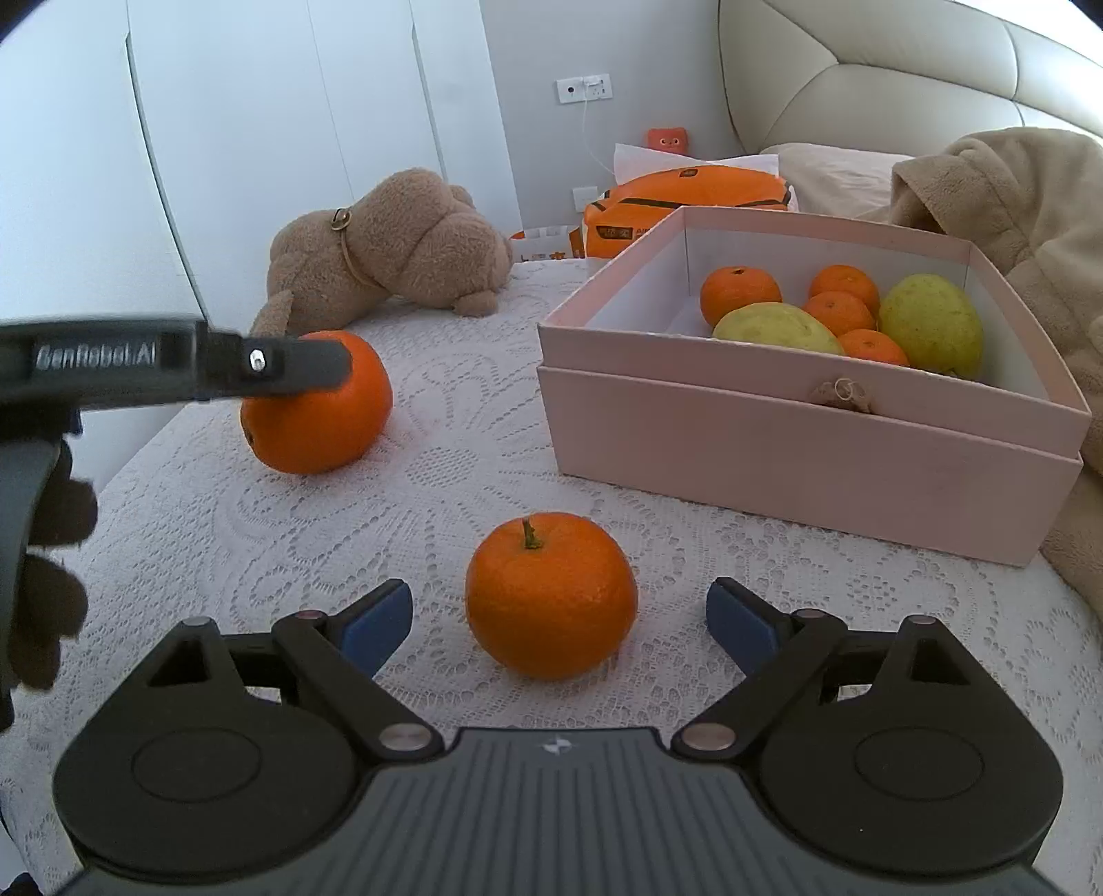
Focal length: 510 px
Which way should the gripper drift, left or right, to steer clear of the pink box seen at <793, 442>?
left
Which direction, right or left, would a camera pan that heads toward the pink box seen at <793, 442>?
right
